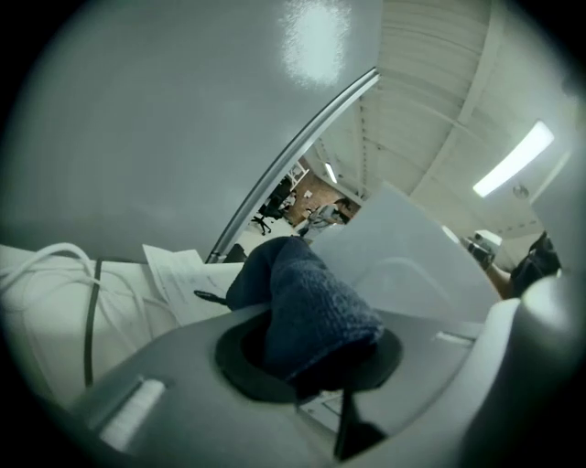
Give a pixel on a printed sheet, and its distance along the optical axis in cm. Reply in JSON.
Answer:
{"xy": [188, 275], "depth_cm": 17.7}

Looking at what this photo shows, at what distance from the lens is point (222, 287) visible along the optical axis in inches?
8.30

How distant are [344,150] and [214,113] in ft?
13.025

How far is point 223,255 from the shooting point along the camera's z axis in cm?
39.5

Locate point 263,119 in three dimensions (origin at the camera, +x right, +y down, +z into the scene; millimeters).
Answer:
(-59, -189, 189)

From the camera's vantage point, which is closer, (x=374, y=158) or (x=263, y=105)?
(x=263, y=105)

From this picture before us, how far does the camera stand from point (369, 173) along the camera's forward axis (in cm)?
336.1

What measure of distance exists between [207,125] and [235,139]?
5.3 centimetres

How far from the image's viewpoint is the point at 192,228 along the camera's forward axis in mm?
251

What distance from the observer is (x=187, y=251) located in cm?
20.9

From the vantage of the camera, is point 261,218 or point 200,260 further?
point 261,218

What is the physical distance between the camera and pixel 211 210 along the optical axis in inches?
10.19

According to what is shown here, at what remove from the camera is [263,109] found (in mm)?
174

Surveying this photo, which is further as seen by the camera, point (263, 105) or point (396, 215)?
point (263, 105)

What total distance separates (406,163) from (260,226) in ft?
10.302

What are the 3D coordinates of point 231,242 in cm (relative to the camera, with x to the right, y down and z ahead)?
(-19.7, 3.0, 38.0)

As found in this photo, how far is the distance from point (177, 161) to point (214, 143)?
0.194 ft

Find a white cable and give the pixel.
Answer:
[46,266]

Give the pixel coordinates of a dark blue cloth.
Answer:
(307, 306)

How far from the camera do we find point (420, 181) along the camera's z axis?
1.874m
